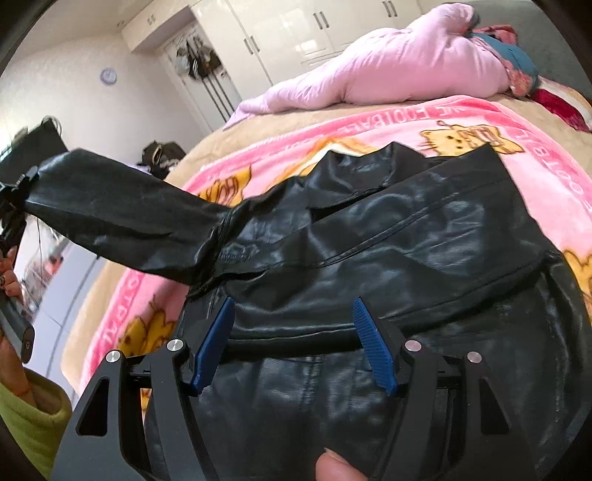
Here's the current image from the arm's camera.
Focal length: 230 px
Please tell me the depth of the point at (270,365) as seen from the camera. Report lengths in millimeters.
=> 183 mm
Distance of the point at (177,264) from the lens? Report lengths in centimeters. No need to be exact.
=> 25 cm
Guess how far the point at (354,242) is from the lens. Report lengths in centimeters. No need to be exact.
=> 24 cm
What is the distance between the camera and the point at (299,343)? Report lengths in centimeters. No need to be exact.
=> 18 cm
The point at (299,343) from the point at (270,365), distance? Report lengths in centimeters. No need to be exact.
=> 4 cm
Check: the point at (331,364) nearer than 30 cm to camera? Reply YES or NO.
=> YES
